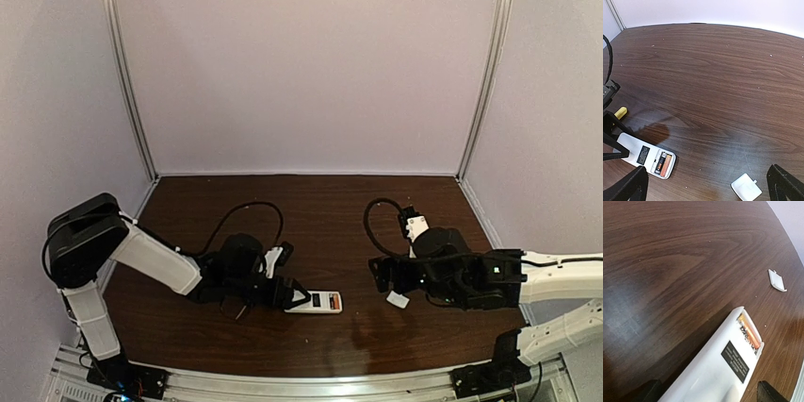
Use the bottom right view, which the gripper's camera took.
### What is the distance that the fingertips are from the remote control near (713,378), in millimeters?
8 mm

